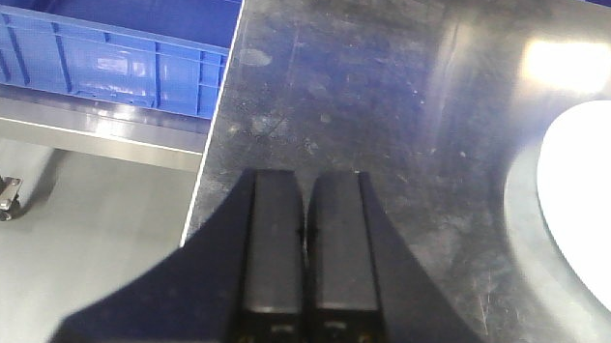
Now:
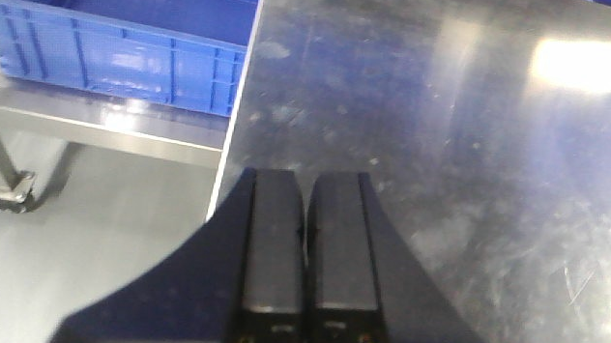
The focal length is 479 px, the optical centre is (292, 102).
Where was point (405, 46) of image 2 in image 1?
[391, 51]
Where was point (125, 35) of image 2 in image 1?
[108, 39]
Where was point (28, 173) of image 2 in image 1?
[13, 180]
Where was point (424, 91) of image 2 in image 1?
[410, 97]
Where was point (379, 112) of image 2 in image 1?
[363, 121]
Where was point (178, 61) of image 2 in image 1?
[163, 64]
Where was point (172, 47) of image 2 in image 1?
[157, 51]
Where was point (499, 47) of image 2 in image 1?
[487, 51]
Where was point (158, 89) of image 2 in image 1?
[143, 93]
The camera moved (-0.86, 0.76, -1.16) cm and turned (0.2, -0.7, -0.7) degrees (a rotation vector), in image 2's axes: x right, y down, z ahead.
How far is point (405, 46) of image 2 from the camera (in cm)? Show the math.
Match in image 1: (391, 51)
Lens distortion: small
Corrected for the turn = (391, 51) rotated by (-0.2, 0.7, 0.7) degrees = (398, 54)
Parallax in y = 54 - 46 = 8 px, too small to triangulate
Depth ≈ 39.4 cm
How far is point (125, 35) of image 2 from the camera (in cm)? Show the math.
Match in image 1: (108, 39)
Lens distortion: small
Corrected for the turn = (108, 39) rotated by (-0.2, 0.7, 0.7) degrees = (116, 39)
Parallax in x = 116 - 125 = -9 px, too small to triangulate
Depth ≈ 67.7 cm
